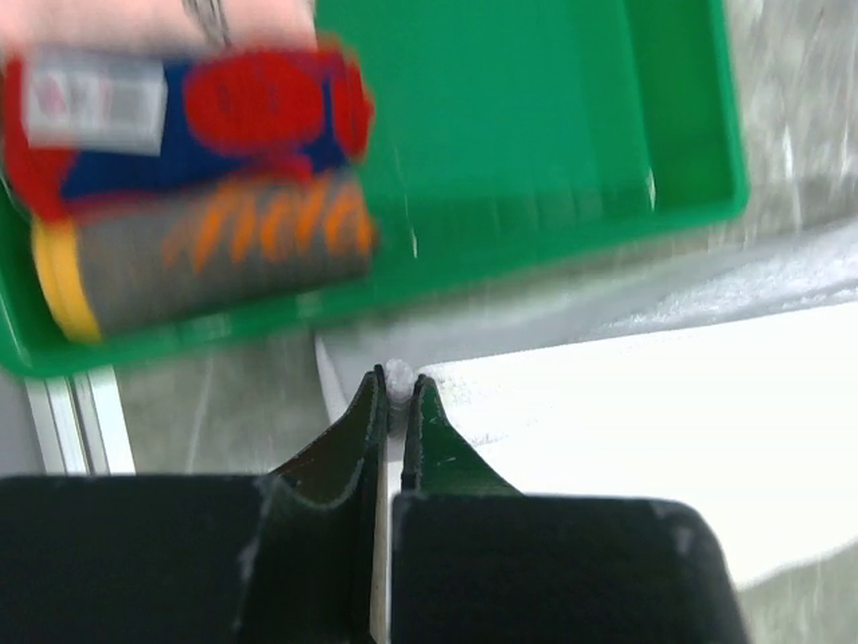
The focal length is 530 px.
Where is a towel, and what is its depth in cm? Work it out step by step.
Location: (207, 248)
Edges: (41, 286), (369, 217)
Span in pixels = sqrt((369 - 41)^2 + (286 - 217)^2) = 335 px
Actual span ≈ 13.3 cm
Distance from the camera = focal length * actual span / span in pixels = 530 * 13.3 / 335 = 21.0 cm
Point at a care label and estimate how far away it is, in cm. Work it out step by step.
Location: (87, 101)
Edges: (91, 149), (97, 55)
Span in pixels = sqrt((97 - 91)^2 + (149 - 55)^2) = 94 px
Actual span ≈ 3.7 cm
Distance from the camera = focal length * actual span / span in pixels = 530 * 3.7 / 94 = 20.9 cm
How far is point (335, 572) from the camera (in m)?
0.054
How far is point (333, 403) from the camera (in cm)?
29.2
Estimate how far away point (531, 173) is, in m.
0.322
